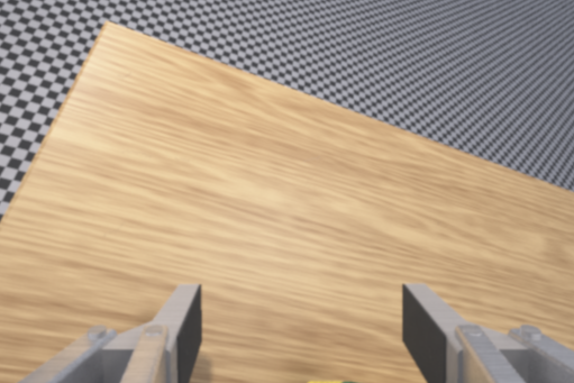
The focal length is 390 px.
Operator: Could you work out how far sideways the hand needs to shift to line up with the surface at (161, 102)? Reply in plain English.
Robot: The lateral move that lines the hand up with the surface at (161, 102) is 65 millimeters left.
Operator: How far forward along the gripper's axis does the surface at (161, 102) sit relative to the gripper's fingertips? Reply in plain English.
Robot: The approach depth from the fingertips to the surface at (161, 102) is about 56 millimeters.
